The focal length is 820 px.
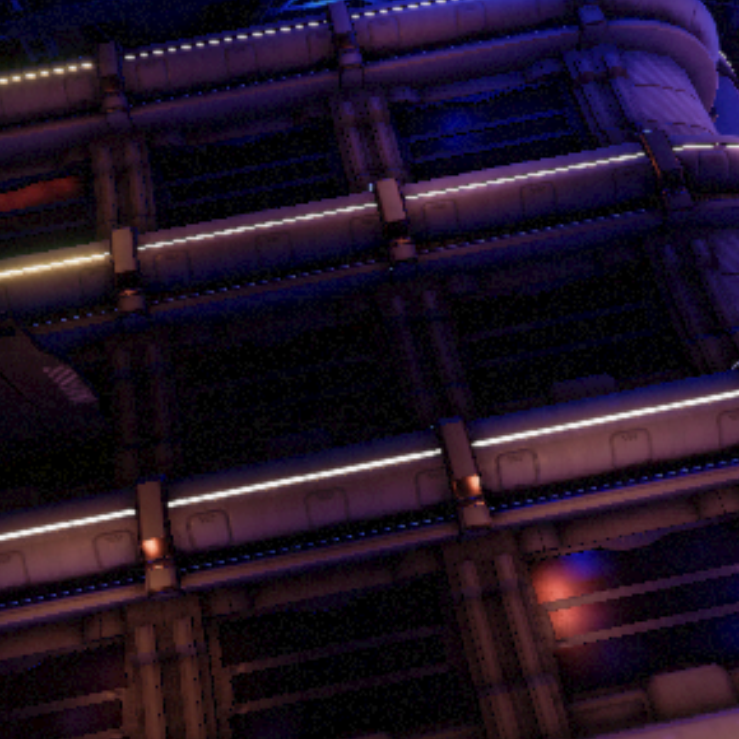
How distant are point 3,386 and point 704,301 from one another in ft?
38.6

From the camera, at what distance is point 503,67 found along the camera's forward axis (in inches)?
672

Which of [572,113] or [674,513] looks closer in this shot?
[674,513]

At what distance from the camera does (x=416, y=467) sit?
1278 centimetres

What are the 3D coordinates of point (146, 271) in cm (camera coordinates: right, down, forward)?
(-399, -178, 1414)

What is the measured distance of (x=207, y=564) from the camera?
12637 mm

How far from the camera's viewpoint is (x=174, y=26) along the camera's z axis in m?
18.4

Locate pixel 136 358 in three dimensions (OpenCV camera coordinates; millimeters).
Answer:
(-4192, -241, 14290)

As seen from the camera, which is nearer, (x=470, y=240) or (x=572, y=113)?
(x=470, y=240)

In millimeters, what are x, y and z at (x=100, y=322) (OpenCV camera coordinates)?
(-4773, -865, 14044)

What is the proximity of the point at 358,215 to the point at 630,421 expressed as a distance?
572 cm

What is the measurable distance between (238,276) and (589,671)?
856 centimetres

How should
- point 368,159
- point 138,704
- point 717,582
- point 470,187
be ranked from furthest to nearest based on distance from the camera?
point 368,159, point 470,187, point 717,582, point 138,704

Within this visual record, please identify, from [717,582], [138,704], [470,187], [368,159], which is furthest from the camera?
[368,159]

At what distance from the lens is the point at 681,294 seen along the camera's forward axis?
588 inches

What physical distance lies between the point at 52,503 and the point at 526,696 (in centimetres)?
772

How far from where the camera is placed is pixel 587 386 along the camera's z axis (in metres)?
14.3

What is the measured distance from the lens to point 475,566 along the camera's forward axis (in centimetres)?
1294

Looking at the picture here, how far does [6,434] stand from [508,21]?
12.5 m

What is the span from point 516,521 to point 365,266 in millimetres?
5022

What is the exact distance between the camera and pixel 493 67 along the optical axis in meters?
17.0

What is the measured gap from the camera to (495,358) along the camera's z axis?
1483 cm
